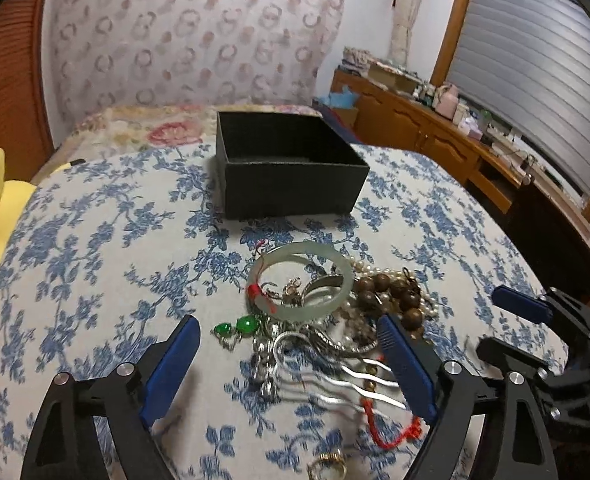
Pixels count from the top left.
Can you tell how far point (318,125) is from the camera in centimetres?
29.2 centimeters
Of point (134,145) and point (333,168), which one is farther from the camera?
Point (134,145)
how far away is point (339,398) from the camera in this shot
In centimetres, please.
13.0 centimeters
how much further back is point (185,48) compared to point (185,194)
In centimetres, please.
111.2 centimeters
